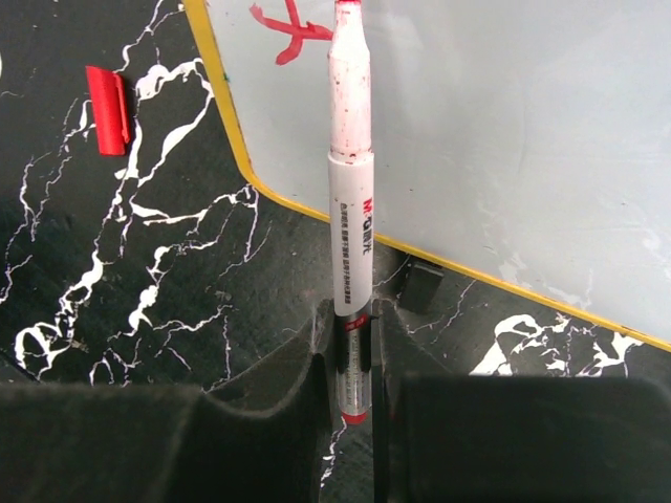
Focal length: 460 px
**Question:** Please identify which of the point at x=174, y=168 and the point at x=346, y=119 is nearest the camera. Use a full sentence.
**Answer:** Measured from the camera, the closer of the point at x=174, y=168 and the point at x=346, y=119 is the point at x=346, y=119.

**Question:** Please identify which of the point at x=514, y=365 and the point at x=15, y=379 is nearest the camera. Use a full sentence.
**Answer:** Measured from the camera, the closer of the point at x=514, y=365 and the point at x=15, y=379 is the point at x=514, y=365.

**Question:** Please identify which of the point at x=303, y=201 and the point at x=349, y=312 is nearest the camera. Use a full sentence.
**Answer:** Measured from the camera, the closer of the point at x=303, y=201 and the point at x=349, y=312 is the point at x=349, y=312.

**Question:** does the point at x=42, y=364 sit further than 10cm away from the lens
Yes or no?
**Answer:** Yes.

